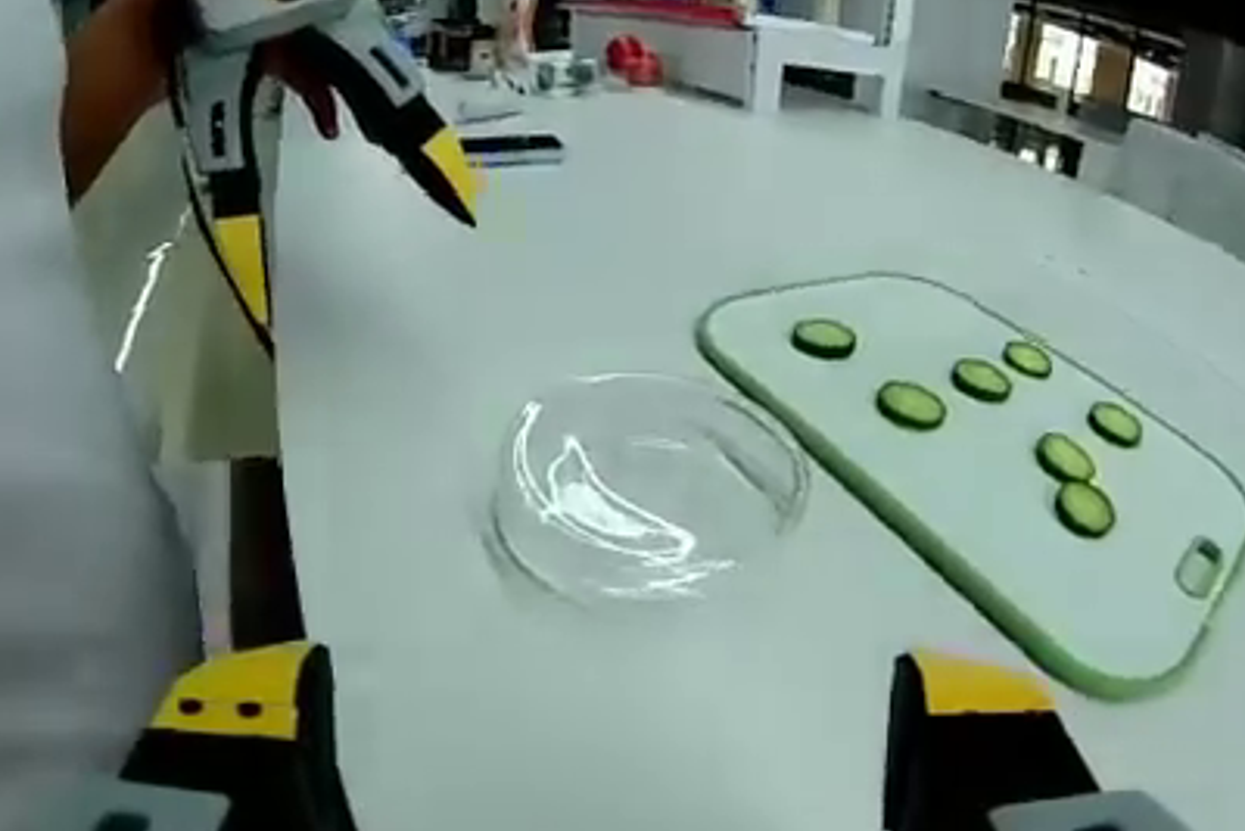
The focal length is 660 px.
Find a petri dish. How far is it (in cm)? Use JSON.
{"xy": [648, 483], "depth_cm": 23.4}
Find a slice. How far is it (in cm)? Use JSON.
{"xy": [904, 403], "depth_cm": 26.7}
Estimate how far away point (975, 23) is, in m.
2.610
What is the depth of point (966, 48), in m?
2.645
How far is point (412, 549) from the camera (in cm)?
19.8
